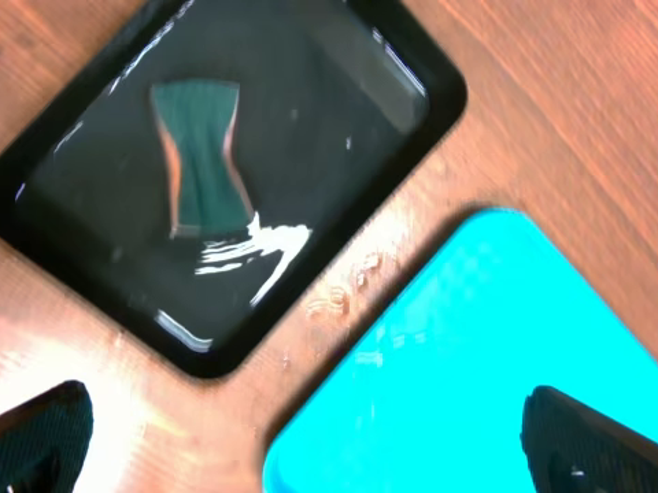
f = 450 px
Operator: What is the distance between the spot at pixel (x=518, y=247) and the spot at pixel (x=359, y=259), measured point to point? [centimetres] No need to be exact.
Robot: 14 cm
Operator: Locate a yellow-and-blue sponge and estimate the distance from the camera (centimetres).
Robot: no yellow-and-blue sponge in view
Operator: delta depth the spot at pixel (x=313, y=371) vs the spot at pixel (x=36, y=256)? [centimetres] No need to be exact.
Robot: 8 cm
